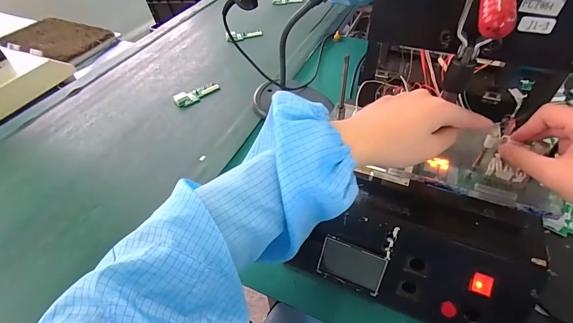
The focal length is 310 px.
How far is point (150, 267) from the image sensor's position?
0.654 ft

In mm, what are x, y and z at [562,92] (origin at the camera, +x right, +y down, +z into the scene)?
(528, -133, 590)

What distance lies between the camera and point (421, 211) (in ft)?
1.125

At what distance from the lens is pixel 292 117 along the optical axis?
25.3 cm

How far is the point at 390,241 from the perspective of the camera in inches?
13.57

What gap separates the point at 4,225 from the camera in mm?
442

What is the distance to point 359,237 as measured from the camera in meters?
0.354

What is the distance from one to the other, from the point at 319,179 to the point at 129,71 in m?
0.707

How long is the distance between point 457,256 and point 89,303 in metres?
0.329

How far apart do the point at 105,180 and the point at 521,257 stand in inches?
22.28

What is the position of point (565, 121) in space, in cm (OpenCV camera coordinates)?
(23.0, -3.3, 25.4)

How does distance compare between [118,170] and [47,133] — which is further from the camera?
[47,133]

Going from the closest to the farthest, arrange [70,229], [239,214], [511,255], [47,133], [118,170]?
[239,214] → [511,255] → [70,229] → [118,170] → [47,133]

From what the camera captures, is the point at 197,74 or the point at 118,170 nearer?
the point at 118,170

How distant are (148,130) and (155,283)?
456mm

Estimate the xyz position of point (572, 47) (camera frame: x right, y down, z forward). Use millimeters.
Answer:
(264, -105, 284)

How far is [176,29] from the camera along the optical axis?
35.67 inches

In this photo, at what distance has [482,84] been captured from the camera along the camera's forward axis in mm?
521

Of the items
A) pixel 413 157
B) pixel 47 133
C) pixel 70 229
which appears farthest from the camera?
pixel 47 133

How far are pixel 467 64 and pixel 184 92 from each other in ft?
1.756

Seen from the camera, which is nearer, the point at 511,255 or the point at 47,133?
the point at 511,255

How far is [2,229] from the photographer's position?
1.433 feet

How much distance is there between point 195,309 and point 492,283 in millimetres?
288
